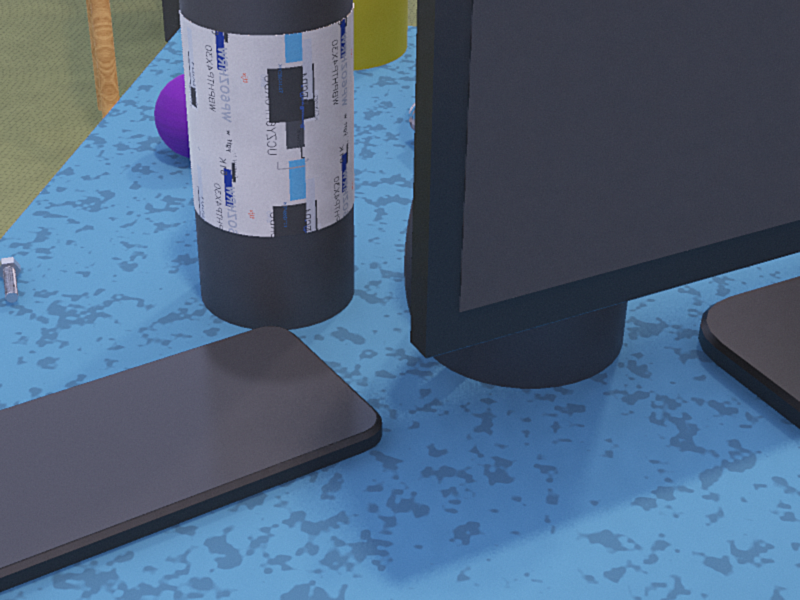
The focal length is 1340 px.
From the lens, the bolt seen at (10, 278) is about twenty inches away.
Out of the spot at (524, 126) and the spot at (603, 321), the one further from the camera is the spot at (603, 321).
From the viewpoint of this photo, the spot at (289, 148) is eighteen inches away.
